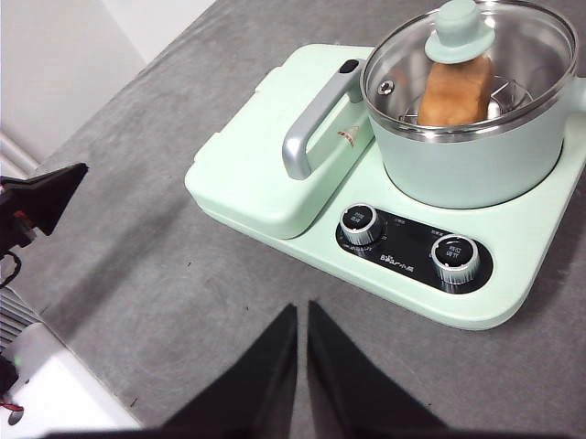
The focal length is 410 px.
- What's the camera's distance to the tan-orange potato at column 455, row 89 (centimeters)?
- 32.0cm.
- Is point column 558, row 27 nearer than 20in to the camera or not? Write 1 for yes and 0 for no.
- 1
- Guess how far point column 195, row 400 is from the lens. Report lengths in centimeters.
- 7.4cm.
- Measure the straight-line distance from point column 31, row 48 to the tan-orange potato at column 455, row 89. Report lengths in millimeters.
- 1410mm.
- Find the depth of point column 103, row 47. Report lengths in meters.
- 1.373m.
